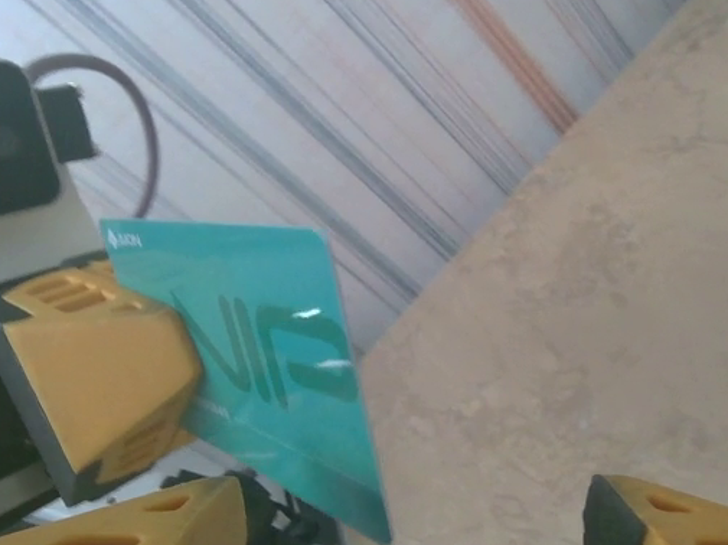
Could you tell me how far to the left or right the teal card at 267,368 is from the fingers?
Left: 2.7 cm.

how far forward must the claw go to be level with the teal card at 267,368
1.5 cm.

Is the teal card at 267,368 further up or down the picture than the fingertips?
Up.

